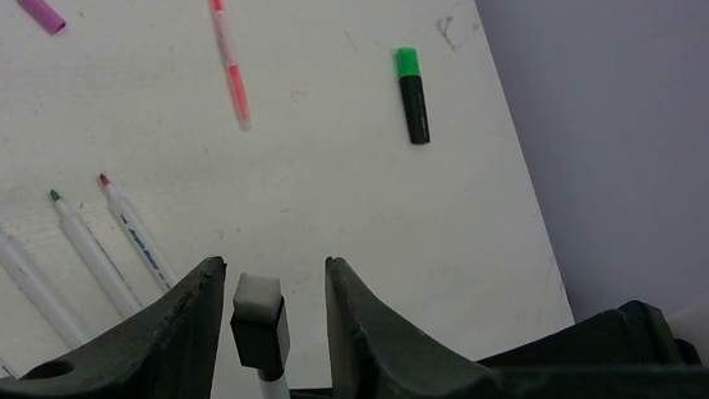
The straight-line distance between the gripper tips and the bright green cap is 43.4 centimeters.
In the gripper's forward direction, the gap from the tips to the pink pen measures 28.4 centimeters.
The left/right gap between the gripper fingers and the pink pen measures 5.6 centimeters left.
